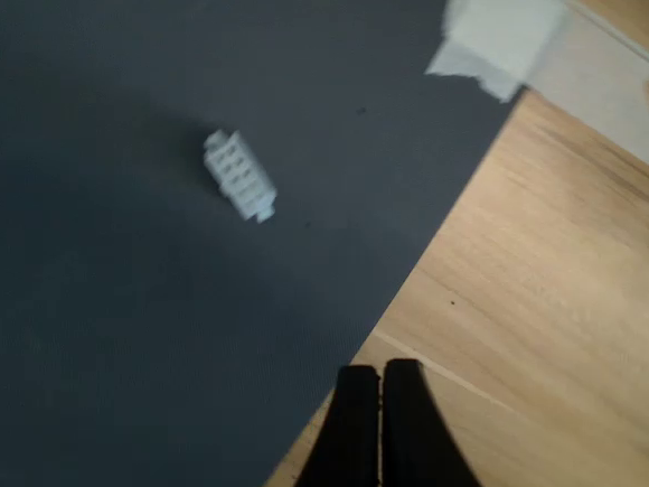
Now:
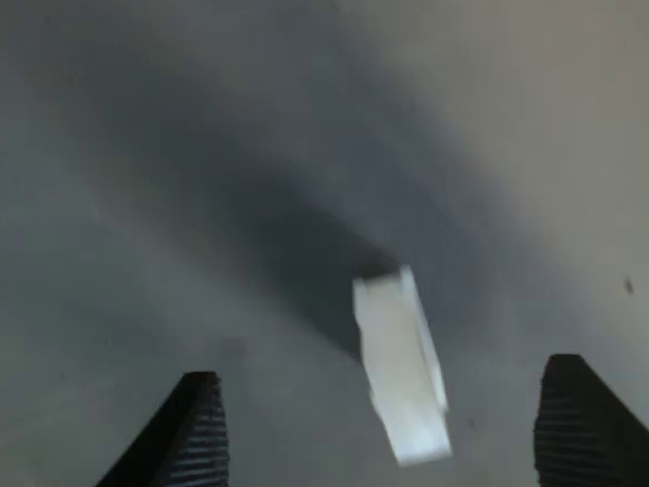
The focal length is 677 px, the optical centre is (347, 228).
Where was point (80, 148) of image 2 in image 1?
[25, 103]
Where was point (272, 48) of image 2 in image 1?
[118, 20]
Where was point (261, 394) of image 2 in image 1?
[170, 242]
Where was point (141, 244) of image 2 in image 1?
[72, 156]
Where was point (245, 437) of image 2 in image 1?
[169, 276]
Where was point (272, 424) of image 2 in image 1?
[183, 262]
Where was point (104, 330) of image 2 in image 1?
[62, 220]
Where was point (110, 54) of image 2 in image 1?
[31, 44]
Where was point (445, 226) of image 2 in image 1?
[246, 101]
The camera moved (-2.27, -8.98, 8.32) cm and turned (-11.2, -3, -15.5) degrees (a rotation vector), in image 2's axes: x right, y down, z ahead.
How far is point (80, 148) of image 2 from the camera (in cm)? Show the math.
Same point in image 1: (25, 103)
Lens distortion: small
Without the rotation = (25, 103) rotated by (11.2, 3, 15.5) degrees = (112, -118)
Parallax in y = -118 − 148 = -266 px
Pixels from centre = -118 − 228 = -346 px
Depth = (focal length × move down − pixels from centre × move ahead) / parallax = (677 × (-8.98) − (-346) × 8.32) / (-266) = (-6079.46 − (-2878.72)) / (-266) = -3200.74 / (-266) = 12.0 cm
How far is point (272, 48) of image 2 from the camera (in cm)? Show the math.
Same point in image 1: (118, 20)
Lens distortion: small
Without the rotation = (118, 20) rotated by (11.2, 3, 15.5) degrees = (224, -186)
Parallax in y = -186 − 48 = -234 px
Pixels from centre = -186 − 228 = -414 px
Depth = (focal length × move down − pixels from centre × move ahead) / parallax = (677 × (-8.98) − (-414) × 8.32) / (-234) = (-6079.46 − (-3444.48)) / (-234) = -2634.98 / (-234) = 11.3 cm
